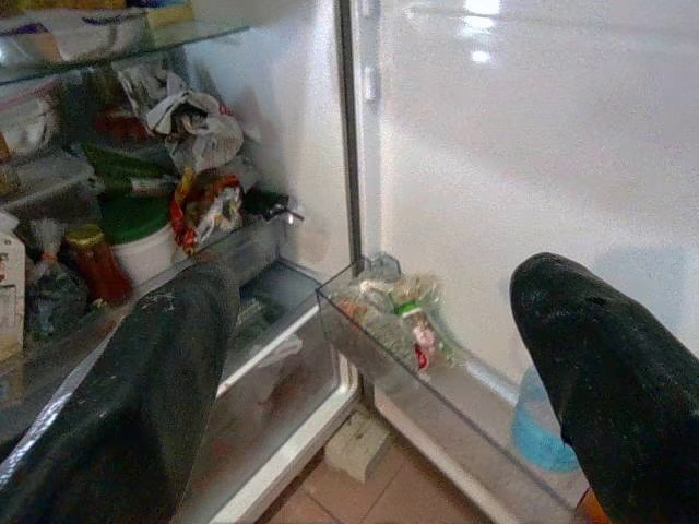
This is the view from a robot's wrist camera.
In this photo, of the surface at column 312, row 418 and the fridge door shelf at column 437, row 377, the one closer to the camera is the fridge door shelf at column 437, row 377.
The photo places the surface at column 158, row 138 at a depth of 61.4 centimeters.
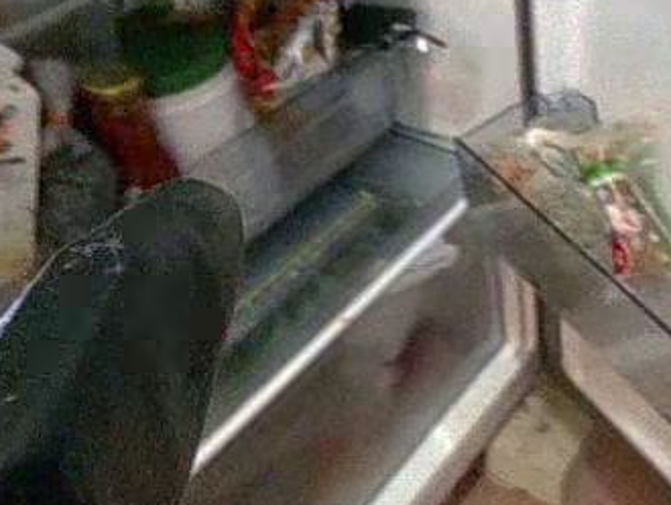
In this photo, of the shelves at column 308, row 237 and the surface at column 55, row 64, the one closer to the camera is the surface at column 55, row 64.
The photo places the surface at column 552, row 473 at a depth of 91.2 centimeters.
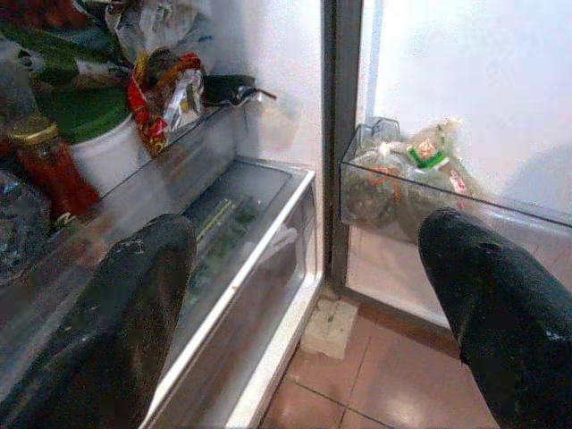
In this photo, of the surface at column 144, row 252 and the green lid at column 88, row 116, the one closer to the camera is the surface at column 144, row 252.
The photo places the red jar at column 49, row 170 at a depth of 32.9 centimeters.
